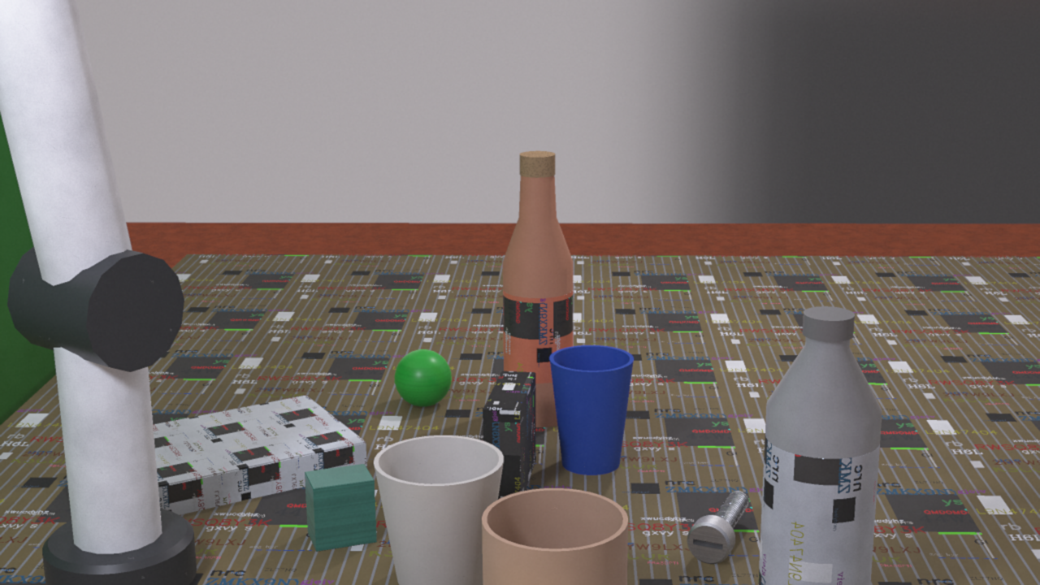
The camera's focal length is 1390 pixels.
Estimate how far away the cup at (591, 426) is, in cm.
112.1
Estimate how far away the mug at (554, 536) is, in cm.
80.5
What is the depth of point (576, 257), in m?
1.745
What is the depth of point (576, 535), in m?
0.869
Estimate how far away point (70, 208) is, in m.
0.819
